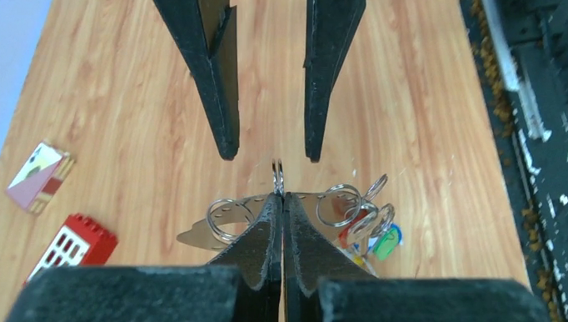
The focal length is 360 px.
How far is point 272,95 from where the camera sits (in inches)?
17.73

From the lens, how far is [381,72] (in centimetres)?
41.2

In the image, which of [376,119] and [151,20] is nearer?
[376,119]

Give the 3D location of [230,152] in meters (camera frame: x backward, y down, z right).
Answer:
(-0.146, -0.004, -0.022)

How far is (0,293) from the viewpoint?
18.67 inches

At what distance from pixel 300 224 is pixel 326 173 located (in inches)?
11.18

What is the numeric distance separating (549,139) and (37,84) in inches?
29.29

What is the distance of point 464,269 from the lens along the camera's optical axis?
12.37 inches

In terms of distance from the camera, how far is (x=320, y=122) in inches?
5.27

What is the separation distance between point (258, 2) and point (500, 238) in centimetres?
42.9

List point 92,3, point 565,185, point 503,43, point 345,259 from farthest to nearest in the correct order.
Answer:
point 92,3
point 503,43
point 565,185
point 345,259

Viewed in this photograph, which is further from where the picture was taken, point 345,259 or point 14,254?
point 14,254

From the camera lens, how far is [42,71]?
2.069 ft

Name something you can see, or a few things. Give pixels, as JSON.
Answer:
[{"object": "keys", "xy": [369, 231]}, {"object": "keyring", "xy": [277, 175]}]

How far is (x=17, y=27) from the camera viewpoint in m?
0.64

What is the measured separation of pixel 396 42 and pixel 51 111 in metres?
0.54

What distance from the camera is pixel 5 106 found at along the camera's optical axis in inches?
23.92

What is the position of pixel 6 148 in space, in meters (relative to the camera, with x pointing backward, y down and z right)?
(-0.583, -0.021, -0.452)
